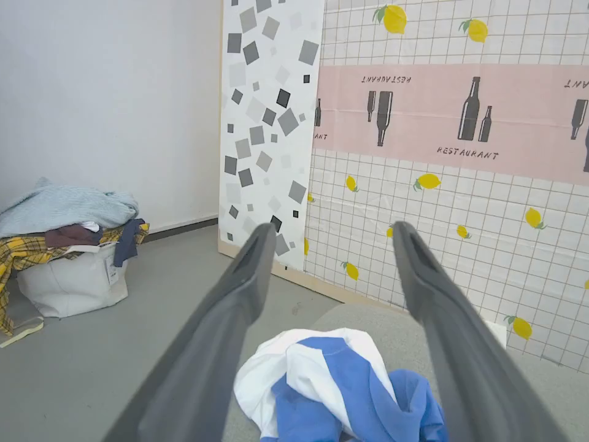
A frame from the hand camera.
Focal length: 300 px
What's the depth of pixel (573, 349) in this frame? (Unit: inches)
31.3 inches from the camera.

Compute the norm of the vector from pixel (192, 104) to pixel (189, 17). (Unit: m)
Around 0.434 meters.

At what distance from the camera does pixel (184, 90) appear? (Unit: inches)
Somewhere near 64.6 inches.

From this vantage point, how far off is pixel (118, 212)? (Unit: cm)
I'd say 114.4 centimeters.

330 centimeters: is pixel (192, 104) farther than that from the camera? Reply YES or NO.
NO

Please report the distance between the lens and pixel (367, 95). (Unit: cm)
About 99.8 centimeters from the camera.

